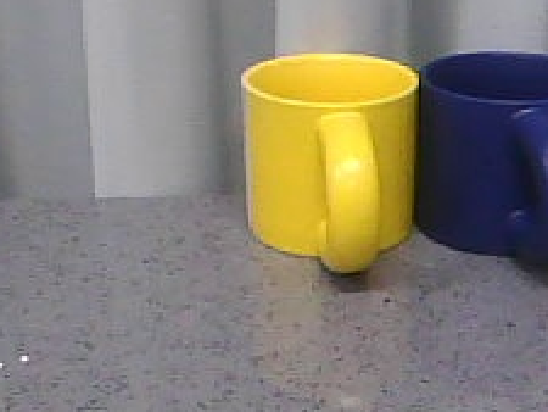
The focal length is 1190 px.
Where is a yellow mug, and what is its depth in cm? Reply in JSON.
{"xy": [330, 115], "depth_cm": 56.4}
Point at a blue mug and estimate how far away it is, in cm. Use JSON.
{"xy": [502, 184], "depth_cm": 58.4}
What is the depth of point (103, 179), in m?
0.674
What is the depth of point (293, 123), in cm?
57.1
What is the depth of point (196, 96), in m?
0.664
